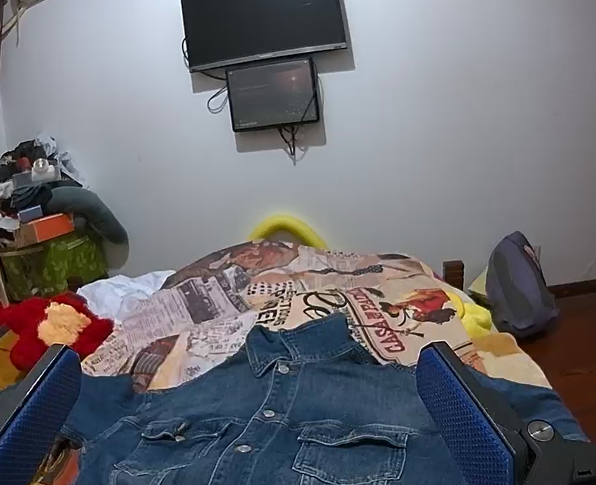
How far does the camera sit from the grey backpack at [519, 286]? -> 1.57 m
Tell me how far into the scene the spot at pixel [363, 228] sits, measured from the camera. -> 1.87 m
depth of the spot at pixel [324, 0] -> 1.53 m
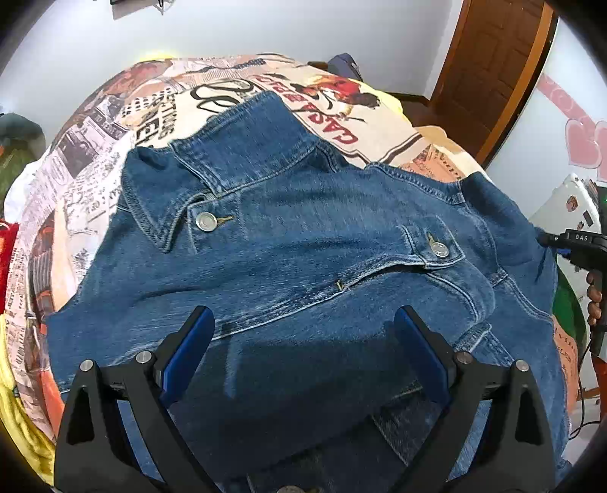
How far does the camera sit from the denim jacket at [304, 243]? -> 0.17 m
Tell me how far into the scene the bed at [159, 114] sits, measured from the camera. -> 0.26 m
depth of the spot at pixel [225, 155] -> 0.19 m
